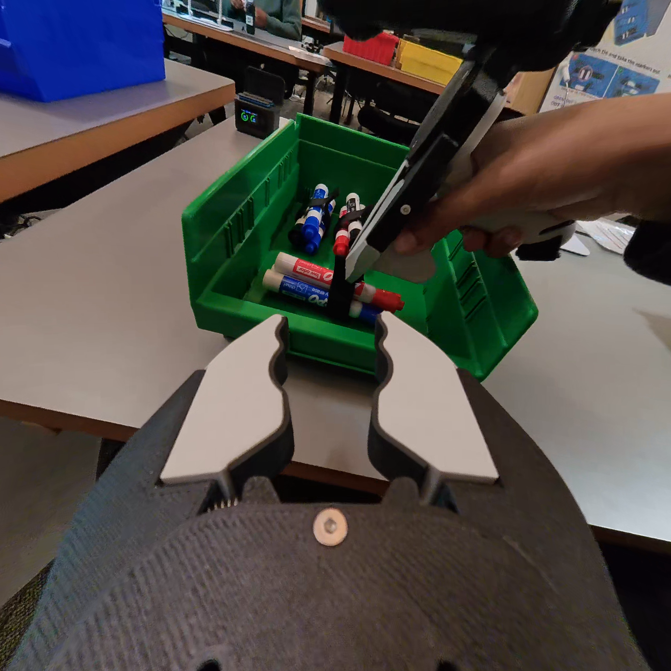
1. Could you estimate how far the surface at [15, 116] is from the camera?
~298 mm
2. how far between the surface at [321, 113] and the surface at [49, 185]
~4117 mm
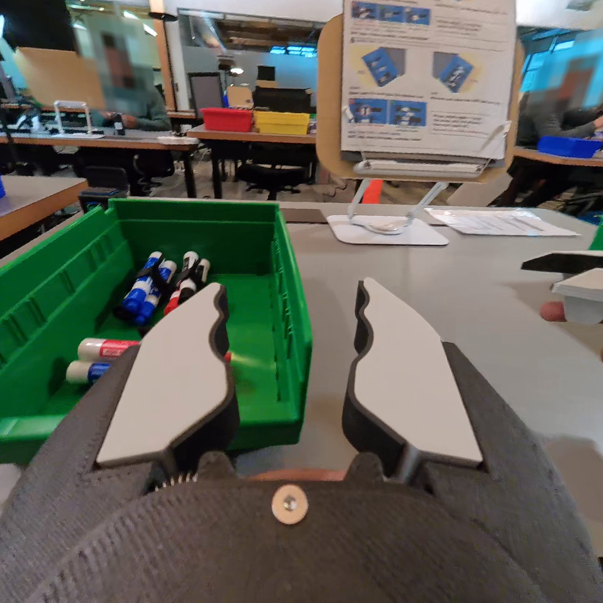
3. Could you estimate how far the surface at [239, 238] is from the camera?
~403 mm
4. how far between the surface at [491, 369] and the surface at [239, 238]
~333 mm
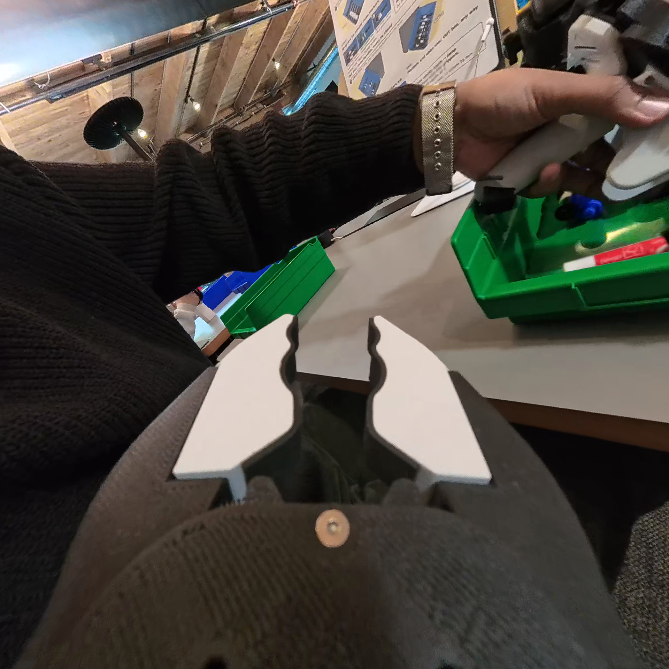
5. Could you estimate how far the surface at [50, 445] is from the camera?
~149 mm
6. how far between the surface at [31, 542] and the surface at [42, 453]
~40 mm
